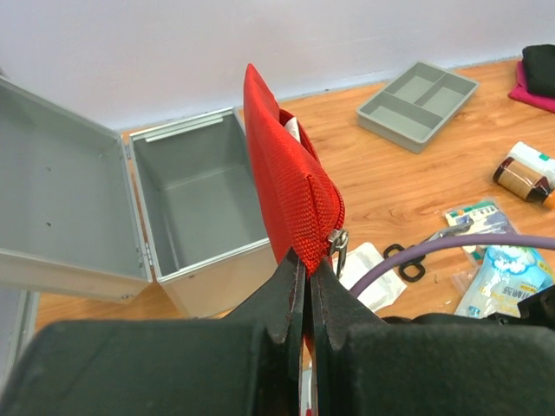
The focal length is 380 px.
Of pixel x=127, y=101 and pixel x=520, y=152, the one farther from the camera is pixel x=127, y=101.
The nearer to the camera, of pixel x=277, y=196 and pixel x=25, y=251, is pixel x=277, y=196.
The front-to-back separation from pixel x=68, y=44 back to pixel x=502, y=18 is 0.129 m.
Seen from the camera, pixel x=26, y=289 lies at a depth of 0.333 m.
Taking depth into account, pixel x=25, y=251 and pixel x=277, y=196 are 0.310 m apart.
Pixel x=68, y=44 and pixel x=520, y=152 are 0.755 m apart.
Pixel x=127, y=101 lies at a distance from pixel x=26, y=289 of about 0.487 m.
